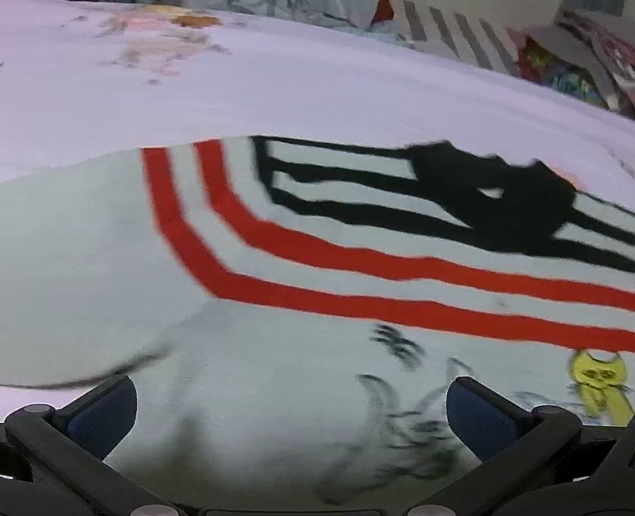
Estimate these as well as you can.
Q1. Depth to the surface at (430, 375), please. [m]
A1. The surface at (430, 375) sits about 0.24 metres away.

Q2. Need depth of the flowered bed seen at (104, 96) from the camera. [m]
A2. Around 0.36 metres.

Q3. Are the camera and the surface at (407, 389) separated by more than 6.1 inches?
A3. Yes.

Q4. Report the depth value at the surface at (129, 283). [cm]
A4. The surface at (129, 283) sits about 24 centimetres away.

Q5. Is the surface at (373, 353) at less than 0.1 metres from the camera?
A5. No.

